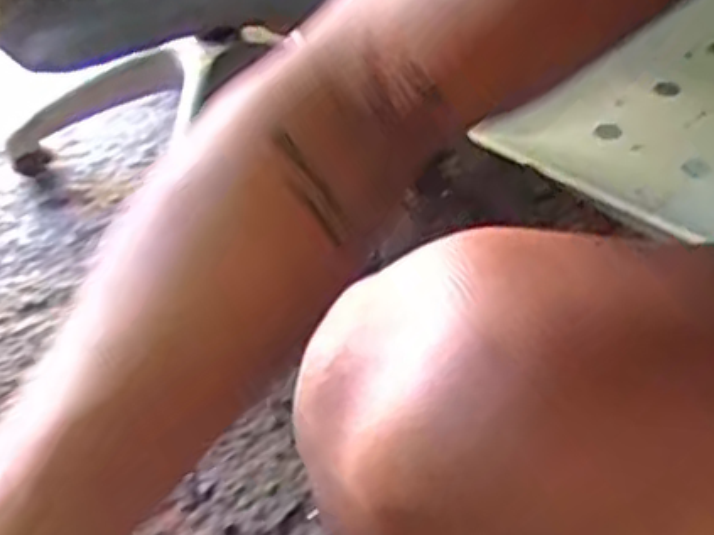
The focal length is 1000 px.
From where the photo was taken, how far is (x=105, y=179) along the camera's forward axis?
3.904 feet

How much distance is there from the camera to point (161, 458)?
0.349 m

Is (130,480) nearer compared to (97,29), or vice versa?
(130,480)

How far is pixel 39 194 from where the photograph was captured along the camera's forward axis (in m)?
1.176

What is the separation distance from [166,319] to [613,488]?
15.7 cm

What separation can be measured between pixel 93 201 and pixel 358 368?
93.3 cm

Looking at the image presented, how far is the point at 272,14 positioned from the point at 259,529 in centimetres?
45.2

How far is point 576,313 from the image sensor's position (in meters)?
0.282

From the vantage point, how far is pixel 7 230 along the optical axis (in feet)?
3.764

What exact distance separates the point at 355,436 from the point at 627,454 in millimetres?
76

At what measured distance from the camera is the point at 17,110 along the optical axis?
1.198 metres

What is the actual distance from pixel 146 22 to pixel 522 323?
63.6 centimetres

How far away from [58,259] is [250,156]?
80.9cm

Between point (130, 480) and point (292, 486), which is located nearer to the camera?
point (130, 480)

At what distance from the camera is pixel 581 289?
11.30 inches

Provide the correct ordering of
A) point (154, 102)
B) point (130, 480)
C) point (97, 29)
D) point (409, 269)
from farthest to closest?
point (154, 102)
point (97, 29)
point (130, 480)
point (409, 269)

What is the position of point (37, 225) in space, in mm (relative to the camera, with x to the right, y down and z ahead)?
(-370, -49, 1147)

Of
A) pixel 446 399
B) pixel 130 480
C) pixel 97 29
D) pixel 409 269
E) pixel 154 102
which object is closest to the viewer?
pixel 446 399

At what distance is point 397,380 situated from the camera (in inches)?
11.13

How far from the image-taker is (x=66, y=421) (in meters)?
0.323

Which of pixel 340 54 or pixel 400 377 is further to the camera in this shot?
pixel 340 54

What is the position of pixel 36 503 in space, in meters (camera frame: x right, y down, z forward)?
(-0.102, 0.075, 0.312)

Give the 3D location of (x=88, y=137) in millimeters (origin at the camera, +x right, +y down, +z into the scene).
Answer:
(-332, -161, 1230)
